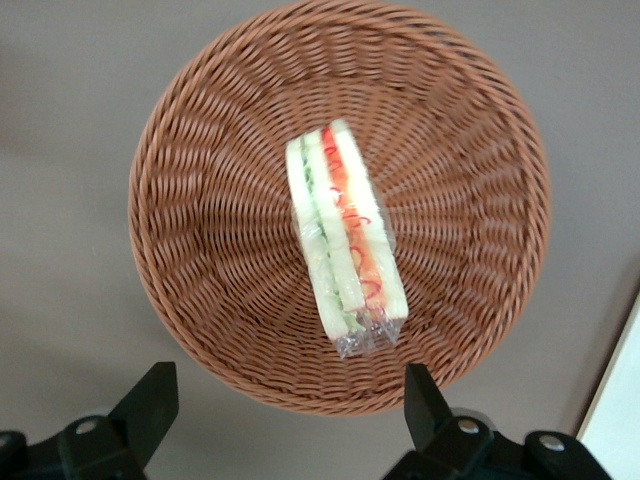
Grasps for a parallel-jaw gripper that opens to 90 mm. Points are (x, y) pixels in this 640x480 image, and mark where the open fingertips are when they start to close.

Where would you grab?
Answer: [[284, 247], [401, 207]]

